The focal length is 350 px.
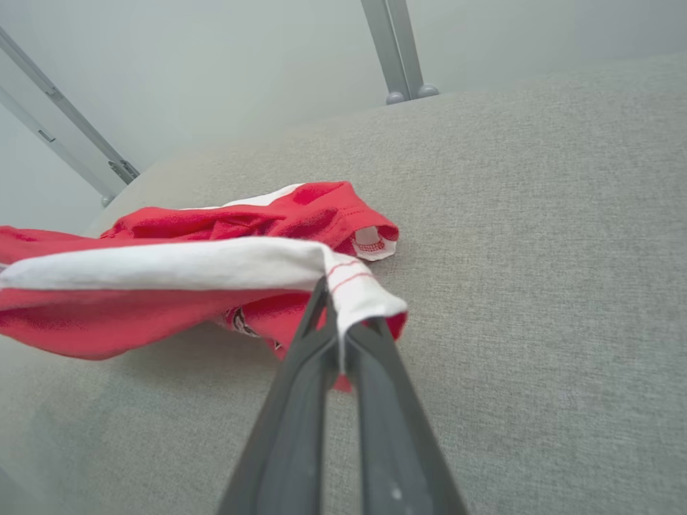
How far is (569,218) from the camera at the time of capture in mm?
224

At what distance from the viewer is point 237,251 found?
0.13 metres

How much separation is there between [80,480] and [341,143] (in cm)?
38.9

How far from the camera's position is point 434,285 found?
22.9 cm

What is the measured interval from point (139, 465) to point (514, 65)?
748mm

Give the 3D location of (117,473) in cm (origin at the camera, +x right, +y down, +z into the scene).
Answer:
(-16.9, 16.2, 25.0)

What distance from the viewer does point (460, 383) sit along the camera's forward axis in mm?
190

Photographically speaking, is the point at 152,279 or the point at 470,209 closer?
the point at 152,279

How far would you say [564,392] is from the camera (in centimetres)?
17.1

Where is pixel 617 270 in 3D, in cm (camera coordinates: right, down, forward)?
(15.0, 0.7, 19.5)

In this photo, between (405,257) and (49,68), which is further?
(49,68)

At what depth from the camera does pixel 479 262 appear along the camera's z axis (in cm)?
22.7

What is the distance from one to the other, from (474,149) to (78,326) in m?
0.31

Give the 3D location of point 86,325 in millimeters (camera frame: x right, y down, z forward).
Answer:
(-142, 38, 186)

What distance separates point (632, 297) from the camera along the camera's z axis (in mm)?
184

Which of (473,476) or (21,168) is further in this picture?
(21,168)

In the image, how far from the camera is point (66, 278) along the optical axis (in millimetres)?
157

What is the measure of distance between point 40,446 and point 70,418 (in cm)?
4.4

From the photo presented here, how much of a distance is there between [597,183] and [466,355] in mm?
147

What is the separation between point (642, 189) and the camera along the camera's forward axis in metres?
0.22

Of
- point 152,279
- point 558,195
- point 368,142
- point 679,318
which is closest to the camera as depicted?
point 152,279

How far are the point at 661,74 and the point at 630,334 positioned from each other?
0.820 feet

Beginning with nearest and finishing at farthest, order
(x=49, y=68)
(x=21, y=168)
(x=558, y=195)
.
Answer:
(x=558, y=195)
(x=21, y=168)
(x=49, y=68)
